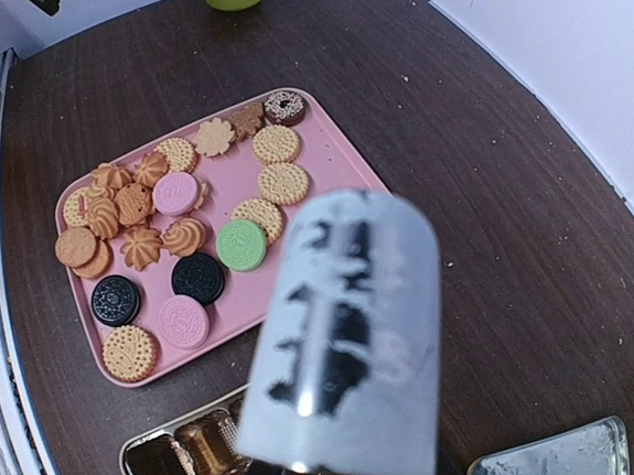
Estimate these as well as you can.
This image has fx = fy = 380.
Query: A scanner reads this picture one horizontal line at a time, beginning with the bottom line. Which of the tan ridged cookie at (282, 181) or the black cookie at (197, 274) does it reach first?
Result: the black cookie
Query: A caption banner slides in from one edge of the photo. From which edge, top or bottom, must it come to cover the tan ridged cookie at (282, 181) before the black cookie at (197, 274)?
Result: top
Query: If grasping right here misses the black cookie at (197, 274), should the retry be further to the left or right in the camera view?
Result: left
